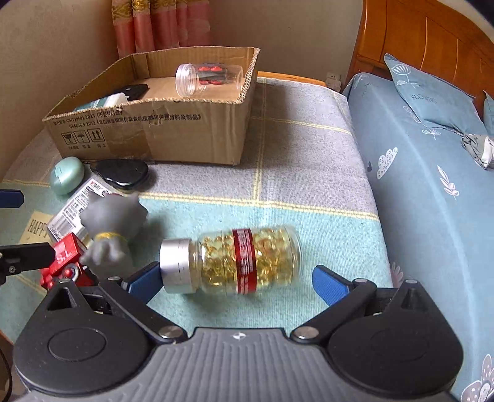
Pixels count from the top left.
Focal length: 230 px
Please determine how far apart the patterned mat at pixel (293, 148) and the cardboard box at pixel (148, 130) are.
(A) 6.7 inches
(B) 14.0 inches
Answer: A
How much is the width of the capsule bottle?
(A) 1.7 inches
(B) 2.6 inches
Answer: A
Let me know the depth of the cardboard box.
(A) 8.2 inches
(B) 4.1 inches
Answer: A
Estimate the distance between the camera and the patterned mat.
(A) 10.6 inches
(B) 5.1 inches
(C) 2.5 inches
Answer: A
